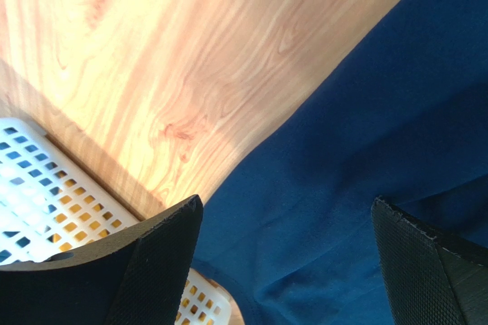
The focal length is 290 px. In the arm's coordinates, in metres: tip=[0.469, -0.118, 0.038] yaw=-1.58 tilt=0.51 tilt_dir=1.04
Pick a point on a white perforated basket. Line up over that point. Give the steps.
White perforated basket: at (57, 212)
Going straight down, the gripper lands at: (297, 186)
Offset right in the image ≈ -0.192 m
Offset up in the image ≈ -0.069 m
Image right, in the arm's axes = (cos(yaw), sin(yaw)) = (cos(-1.58), sin(-1.58)) = (-0.009, -1.000)
Image up, in the arm's axes = (-sin(yaw), cos(yaw)) = (1.000, -0.009)
Move = offset right × image right + offset up × image up = -0.192 × (-0.009, -1.000) + (-0.069) × (1.000, -0.009) = (-0.067, 0.193) m
Target = tip + move = (0.469, -0.118) + (-0.067, 0.193) = (0.402, 0.075) m
Distance to move = √((-0.067)² + 0.193²) = 0.204 m
Lined up already (within 0.02 m)? 0.204 ≥ 0.02, so no
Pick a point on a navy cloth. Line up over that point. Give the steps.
Navy cloth: at (430, 127)
Going straight down, the gripper lands at: (297, 186)
Offset right in the image ≈ 0.055 m
Offset up in the image ≈ 0.048 m
Image right, in the arm's axes = (cos(yaw), sin(yaw)) = (cos(-1.58), sin(-1.58)) = (-0.009, -1.000)
Image up, in the arm's axes = (-sin(yaw), cos(yaw)) = (1.000, -0.009)
Move = offset right × image right + offset up × image up = 0.055 × (-0.009, -1.000) + 0.048 × (1.000, -0.009) = (0.048, -0.055) m
Target = tip + move = (0.469, -0.118) + (0.048, -0.055) = (0.517, -0.173) m
Distance to move = √(0.048² + (-0.055)²) = 0.073 m
Lined up already (within 0.02 m)? 0.073 ≥ 0.02, so no
